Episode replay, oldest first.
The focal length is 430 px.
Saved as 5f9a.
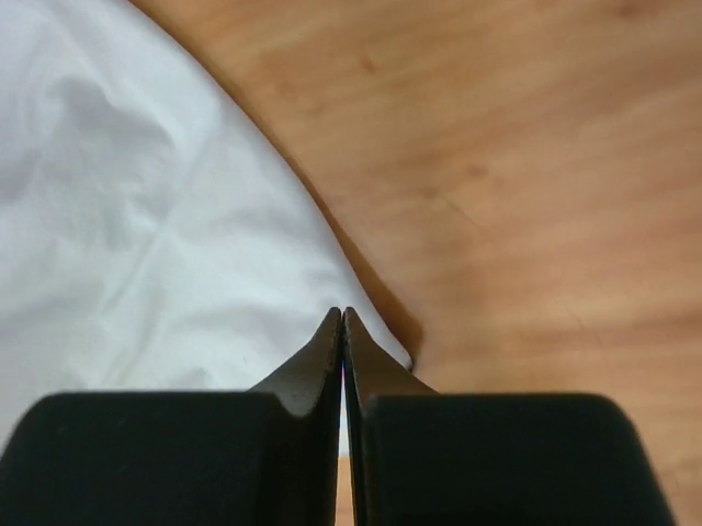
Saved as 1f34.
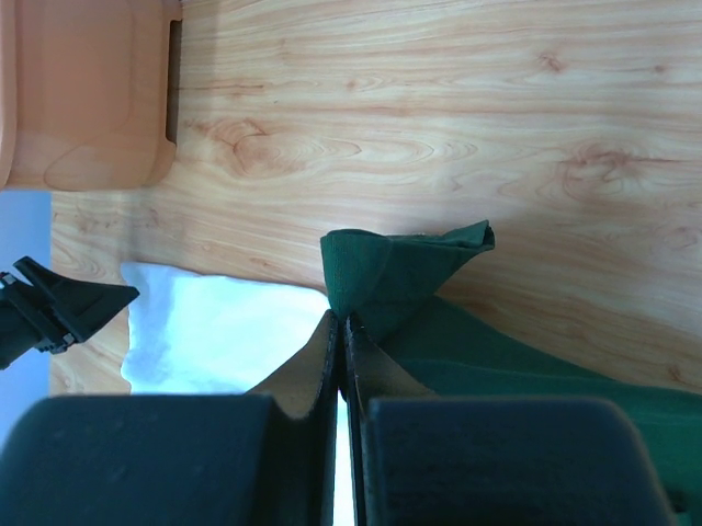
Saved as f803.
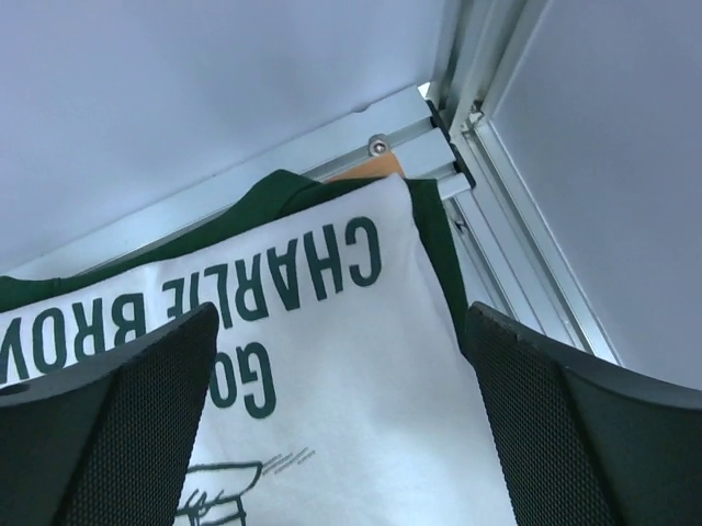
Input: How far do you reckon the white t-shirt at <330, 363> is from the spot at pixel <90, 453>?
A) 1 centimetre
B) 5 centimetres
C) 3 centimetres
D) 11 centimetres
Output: D
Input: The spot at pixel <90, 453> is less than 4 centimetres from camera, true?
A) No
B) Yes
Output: A
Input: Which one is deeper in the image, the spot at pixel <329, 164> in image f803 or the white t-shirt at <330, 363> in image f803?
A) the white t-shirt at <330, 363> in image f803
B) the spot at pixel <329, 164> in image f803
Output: B
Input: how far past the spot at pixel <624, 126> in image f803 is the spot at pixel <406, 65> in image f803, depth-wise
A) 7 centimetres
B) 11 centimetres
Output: A
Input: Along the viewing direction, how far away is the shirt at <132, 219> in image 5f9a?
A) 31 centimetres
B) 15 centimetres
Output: A
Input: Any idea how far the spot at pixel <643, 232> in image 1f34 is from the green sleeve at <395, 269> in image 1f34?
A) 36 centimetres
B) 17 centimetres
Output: B
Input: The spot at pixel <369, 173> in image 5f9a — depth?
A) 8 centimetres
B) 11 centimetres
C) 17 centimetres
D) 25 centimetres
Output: D
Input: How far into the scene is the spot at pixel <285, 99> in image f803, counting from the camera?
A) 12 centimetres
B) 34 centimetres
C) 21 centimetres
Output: C
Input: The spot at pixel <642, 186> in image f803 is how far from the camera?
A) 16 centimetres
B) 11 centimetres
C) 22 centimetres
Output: A
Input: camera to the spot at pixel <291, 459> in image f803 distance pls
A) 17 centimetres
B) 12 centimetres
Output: A
